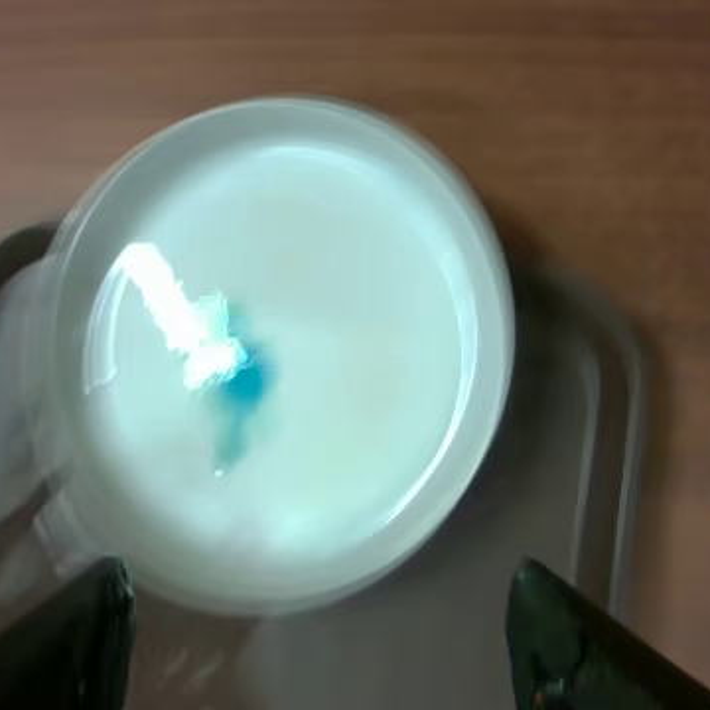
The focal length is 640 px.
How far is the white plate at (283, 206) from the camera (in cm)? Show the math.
True size: about 19.7 cm
Edge pixels: (279, 99), (279, 610)
Size in the image = 610 - 99 = 511 px
Distance from the camera = focal length * true size / size in the image = 640 * 19.7 / 511 = 24.7 cm
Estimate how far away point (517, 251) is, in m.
0.250
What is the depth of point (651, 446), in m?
0.224
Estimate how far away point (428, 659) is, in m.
0.226
